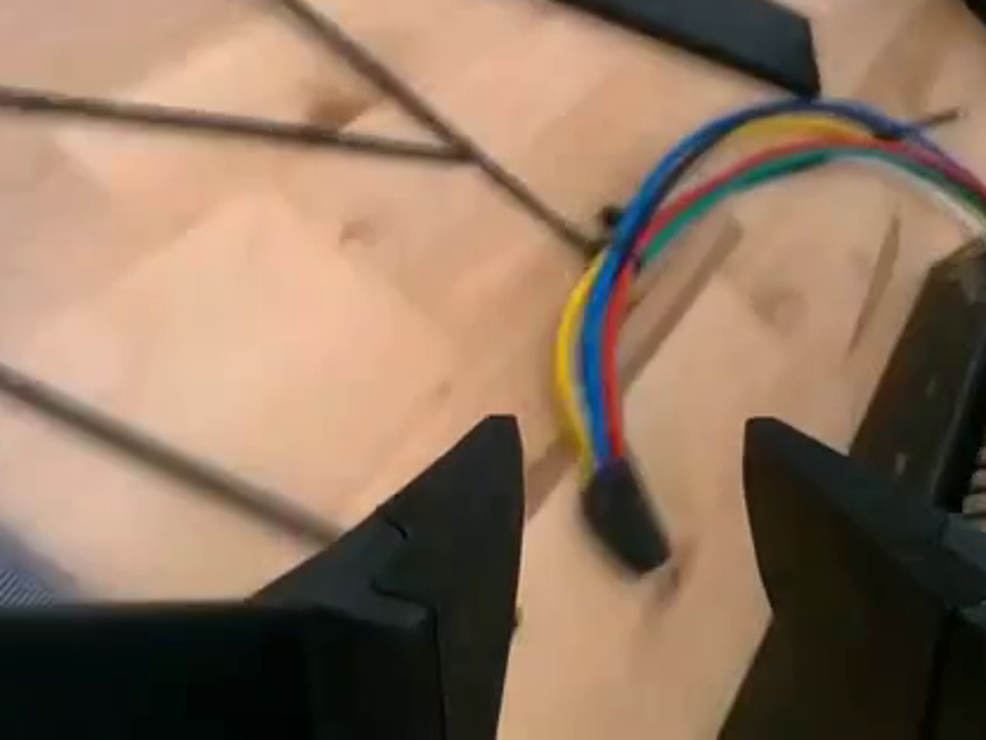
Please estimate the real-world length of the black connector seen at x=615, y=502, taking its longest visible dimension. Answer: Approximately 3.6 cm.
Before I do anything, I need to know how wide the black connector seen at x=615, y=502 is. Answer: Approximately 1.9 cm.
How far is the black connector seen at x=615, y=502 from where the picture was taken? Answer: Approximately 24.5 cm.
